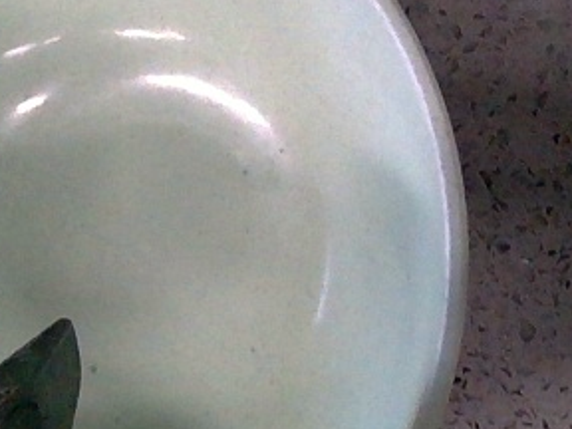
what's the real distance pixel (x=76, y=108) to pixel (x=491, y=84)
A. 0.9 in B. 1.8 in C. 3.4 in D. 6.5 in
C

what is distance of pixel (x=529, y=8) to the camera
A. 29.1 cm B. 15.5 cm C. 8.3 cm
B

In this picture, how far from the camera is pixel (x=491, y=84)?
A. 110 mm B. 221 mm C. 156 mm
C

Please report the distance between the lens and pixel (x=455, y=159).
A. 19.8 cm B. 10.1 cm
B

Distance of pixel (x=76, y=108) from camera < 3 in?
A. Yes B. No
B

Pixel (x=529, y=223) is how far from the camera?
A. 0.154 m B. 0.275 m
A

